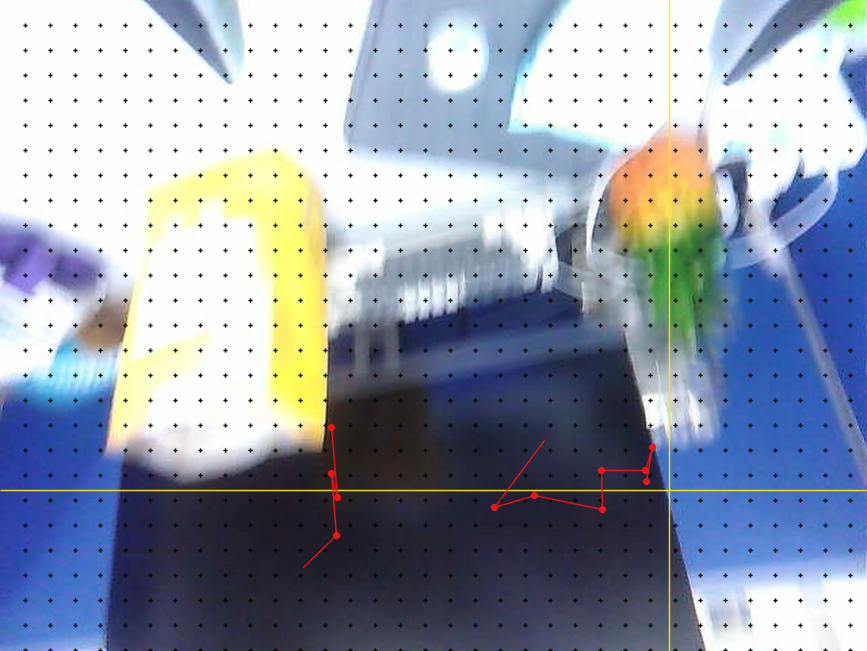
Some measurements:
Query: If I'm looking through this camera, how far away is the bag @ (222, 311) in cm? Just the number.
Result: 49.3
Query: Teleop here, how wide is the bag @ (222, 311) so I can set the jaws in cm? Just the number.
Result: 17.0
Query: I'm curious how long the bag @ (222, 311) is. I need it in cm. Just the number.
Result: 28.9
